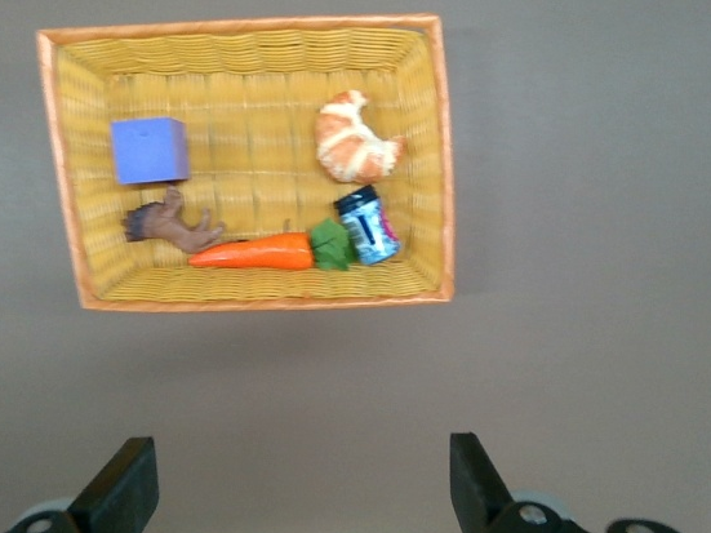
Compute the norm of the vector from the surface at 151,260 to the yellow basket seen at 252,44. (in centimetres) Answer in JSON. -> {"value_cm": 26.1}
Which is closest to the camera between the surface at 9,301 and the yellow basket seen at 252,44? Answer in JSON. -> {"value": "yellow basket seen at 252,44"}
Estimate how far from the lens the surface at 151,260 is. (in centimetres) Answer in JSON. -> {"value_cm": 56.2}
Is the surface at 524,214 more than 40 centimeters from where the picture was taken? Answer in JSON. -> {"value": true}
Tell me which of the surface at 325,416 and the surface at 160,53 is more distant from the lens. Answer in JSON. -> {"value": "surface at 325,416"}
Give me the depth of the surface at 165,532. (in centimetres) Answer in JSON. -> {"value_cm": 62.2}
